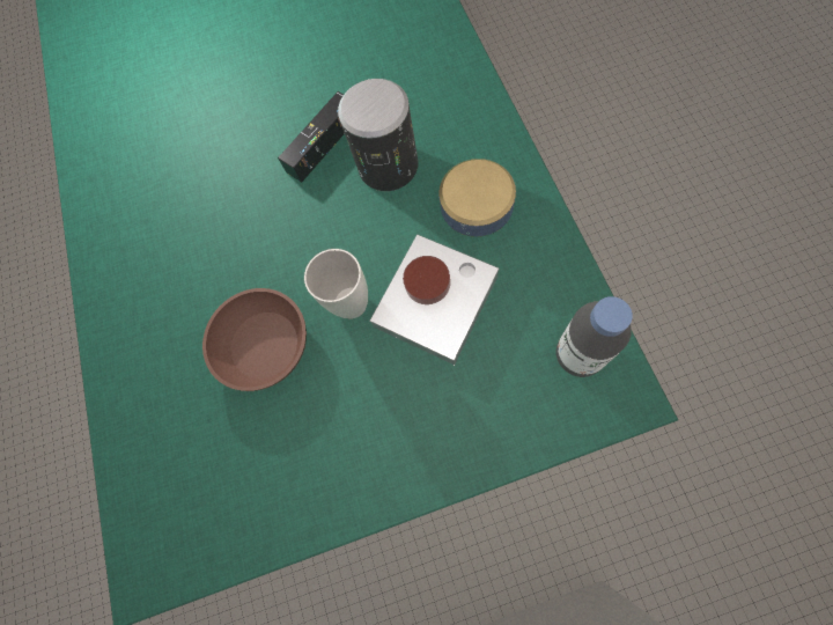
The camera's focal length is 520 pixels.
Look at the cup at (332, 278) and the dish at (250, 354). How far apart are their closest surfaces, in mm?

26

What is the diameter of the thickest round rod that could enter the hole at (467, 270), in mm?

18

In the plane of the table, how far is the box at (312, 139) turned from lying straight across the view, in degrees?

53

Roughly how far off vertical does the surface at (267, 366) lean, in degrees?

90

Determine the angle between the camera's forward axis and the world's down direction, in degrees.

19

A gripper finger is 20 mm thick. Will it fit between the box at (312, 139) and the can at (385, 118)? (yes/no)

yes

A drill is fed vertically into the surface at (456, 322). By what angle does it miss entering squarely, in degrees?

0

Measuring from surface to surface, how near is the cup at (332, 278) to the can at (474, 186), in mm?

118

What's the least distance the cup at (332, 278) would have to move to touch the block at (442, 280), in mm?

12

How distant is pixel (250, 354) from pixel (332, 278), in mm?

126

